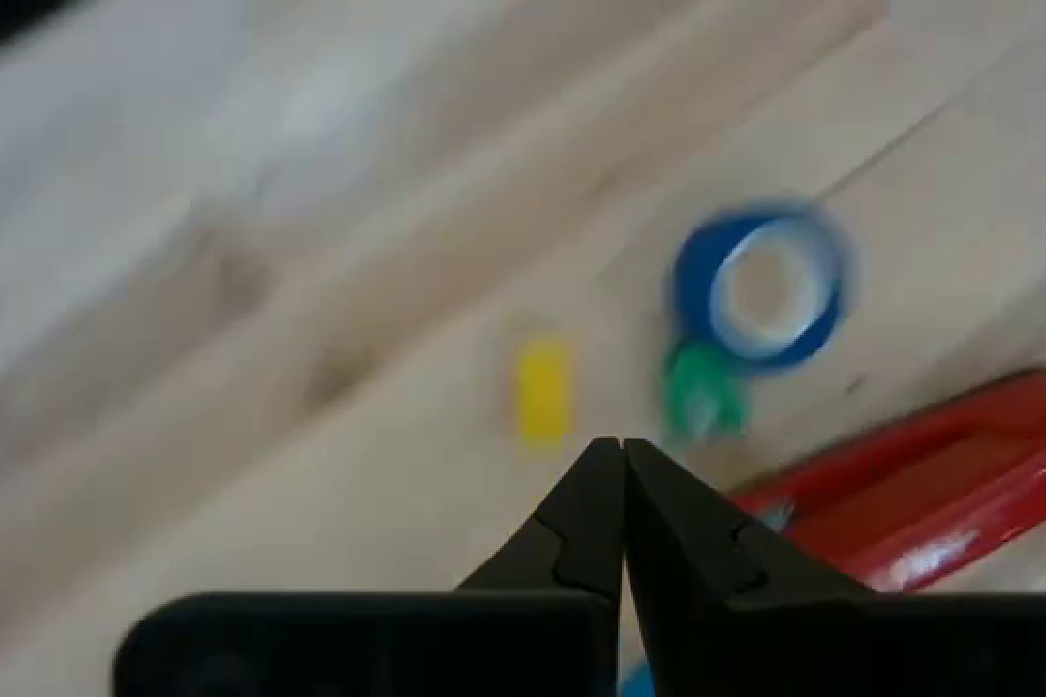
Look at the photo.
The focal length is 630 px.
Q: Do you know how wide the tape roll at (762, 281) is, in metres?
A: 0.064
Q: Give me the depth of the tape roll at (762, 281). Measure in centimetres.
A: 23.4
